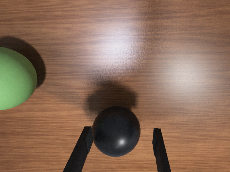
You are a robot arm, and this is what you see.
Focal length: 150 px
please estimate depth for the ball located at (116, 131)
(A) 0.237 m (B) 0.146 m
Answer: (B)
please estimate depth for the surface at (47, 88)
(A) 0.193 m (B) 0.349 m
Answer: (A)
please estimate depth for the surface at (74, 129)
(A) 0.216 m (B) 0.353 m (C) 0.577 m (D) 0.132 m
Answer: (A)
